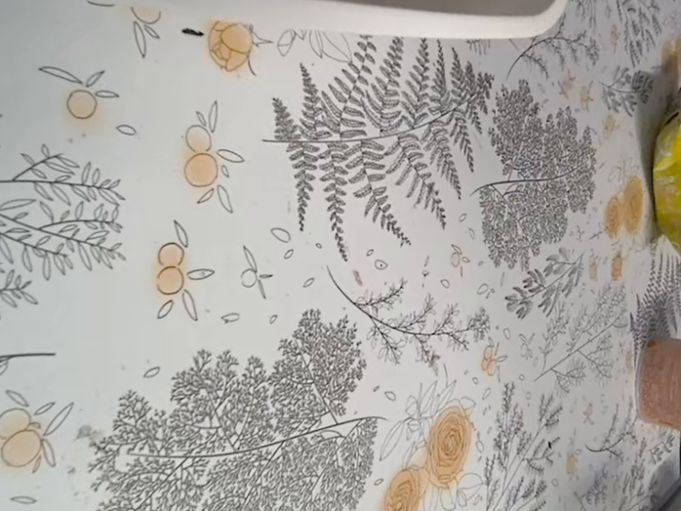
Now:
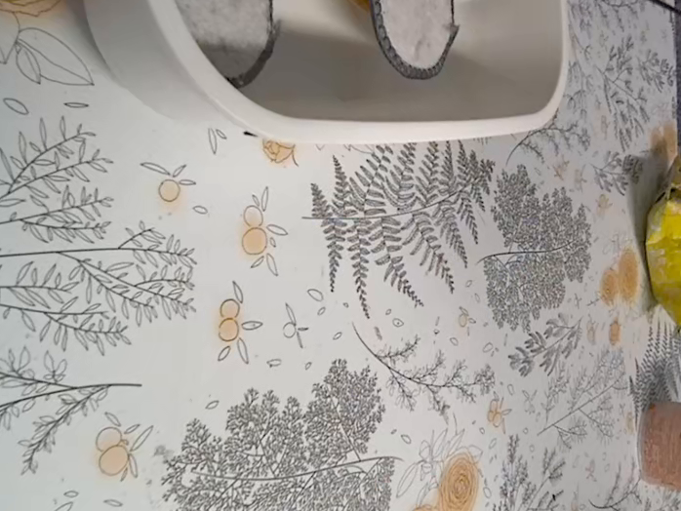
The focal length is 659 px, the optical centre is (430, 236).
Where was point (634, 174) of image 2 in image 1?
[643, 92]
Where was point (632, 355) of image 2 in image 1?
[634, 290]
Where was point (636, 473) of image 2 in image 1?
[633, 413]
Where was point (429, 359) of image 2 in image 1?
[417, 304]
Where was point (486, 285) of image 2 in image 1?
[482, 218]
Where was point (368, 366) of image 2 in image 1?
[345, 316]
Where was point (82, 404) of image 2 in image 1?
out of view
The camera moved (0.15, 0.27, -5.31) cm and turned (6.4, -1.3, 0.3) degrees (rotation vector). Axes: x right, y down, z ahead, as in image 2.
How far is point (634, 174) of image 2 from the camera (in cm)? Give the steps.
Same point in image 1: (643, 92)
Lens distortion: small, but non-square pixels can throw off triangulation
Estimated depth ≈ 60.6 cm
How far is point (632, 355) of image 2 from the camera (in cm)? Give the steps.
Same point in image 1: (634, 290)
Lens distortion: small, but non-square pixels can throw off triangulation
Estimated depth ≈ 59.5 cm
